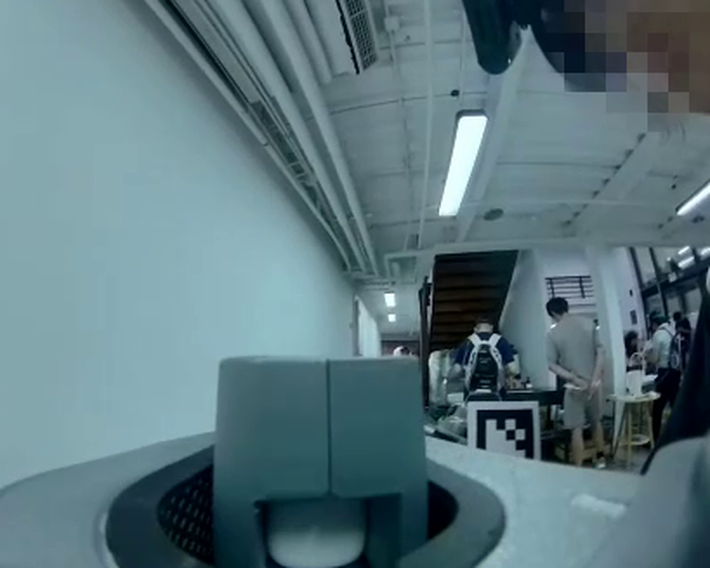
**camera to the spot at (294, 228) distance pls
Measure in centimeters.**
219.9 cm.

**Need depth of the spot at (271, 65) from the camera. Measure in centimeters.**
105.9 cm.

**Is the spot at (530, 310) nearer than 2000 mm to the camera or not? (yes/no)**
No.

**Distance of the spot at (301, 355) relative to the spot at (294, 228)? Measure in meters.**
1.090 m.

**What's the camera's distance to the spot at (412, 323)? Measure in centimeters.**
499.7 cm.

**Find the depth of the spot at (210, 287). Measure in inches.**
43.4 in.

